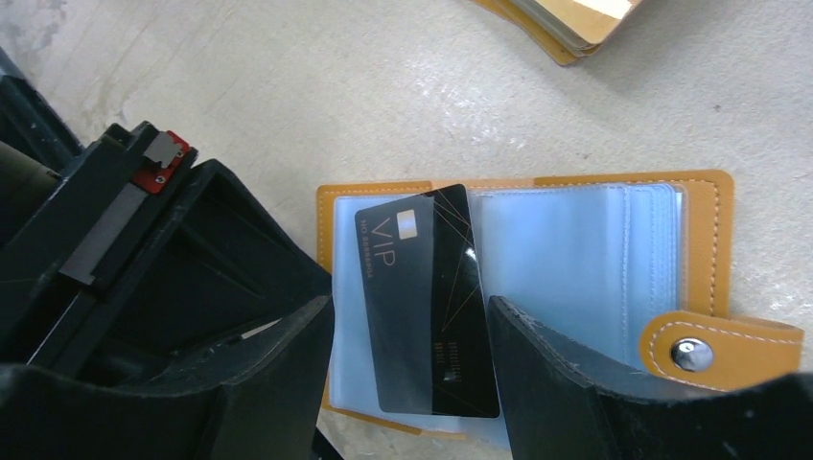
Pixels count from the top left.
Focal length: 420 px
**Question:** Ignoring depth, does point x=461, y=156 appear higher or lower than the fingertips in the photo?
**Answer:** higher

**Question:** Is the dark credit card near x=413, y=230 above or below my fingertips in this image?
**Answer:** above

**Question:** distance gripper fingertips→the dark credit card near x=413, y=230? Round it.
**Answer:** approximately 0.03 m

